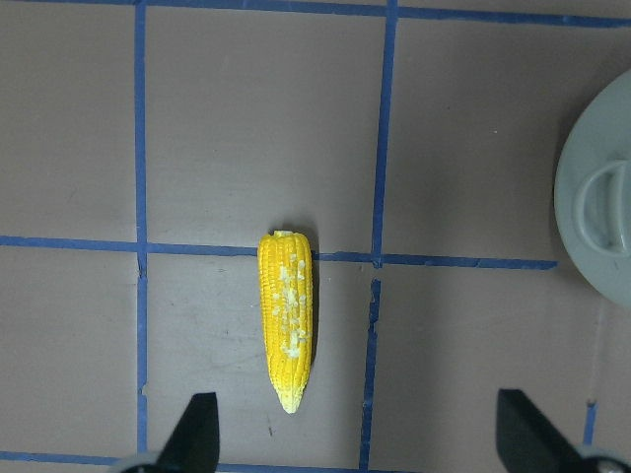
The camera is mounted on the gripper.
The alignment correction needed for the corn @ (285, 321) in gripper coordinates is 4.5 cm to the left and 5.0 cm down.
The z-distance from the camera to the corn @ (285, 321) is 42.5 cm.
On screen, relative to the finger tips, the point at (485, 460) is lower.
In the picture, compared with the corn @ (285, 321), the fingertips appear lower.
